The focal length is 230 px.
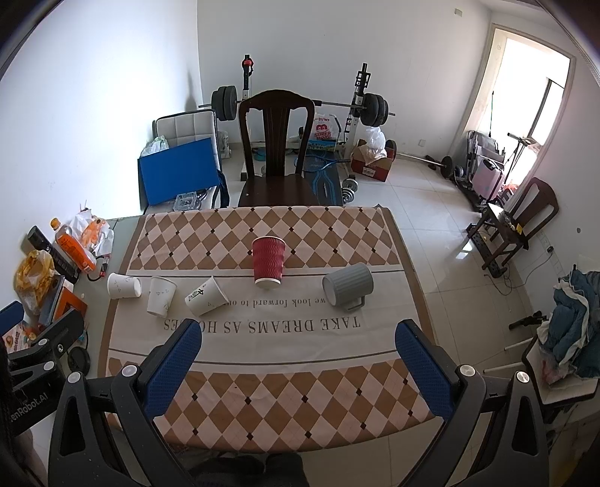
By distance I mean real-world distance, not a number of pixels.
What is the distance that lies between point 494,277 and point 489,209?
0.627 meters

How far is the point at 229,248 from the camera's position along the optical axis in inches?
25.47

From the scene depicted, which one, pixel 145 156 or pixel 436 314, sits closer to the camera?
pixel 145 156

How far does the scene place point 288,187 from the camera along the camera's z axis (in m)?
1.352

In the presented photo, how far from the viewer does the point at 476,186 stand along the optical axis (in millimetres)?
2104

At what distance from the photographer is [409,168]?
2390 mm

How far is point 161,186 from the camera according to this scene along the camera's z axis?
110.2cm

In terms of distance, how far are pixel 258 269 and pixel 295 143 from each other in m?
1.815

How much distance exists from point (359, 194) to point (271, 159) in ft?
3.164

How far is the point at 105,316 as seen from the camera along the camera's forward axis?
0.479 meters

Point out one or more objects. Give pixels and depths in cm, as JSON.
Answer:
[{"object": "red ribbed paper cup", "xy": [269, 262], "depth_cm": 54.9}, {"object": "grey mug", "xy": [348, 285], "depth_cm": 51.7}]

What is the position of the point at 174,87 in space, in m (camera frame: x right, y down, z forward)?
(-0.924, -1.251, 1.207)

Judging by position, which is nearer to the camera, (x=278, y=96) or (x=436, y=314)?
(x=278, y=96)

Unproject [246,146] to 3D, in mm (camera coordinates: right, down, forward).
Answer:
(-301, -635, 1226)

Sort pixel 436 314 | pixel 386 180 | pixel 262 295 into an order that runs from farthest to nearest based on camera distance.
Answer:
pixel 386 180 > pixel 436 314 > pixel 262 295

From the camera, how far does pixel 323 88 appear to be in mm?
1817

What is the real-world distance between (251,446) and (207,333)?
0.287 metres

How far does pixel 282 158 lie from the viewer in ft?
4.304
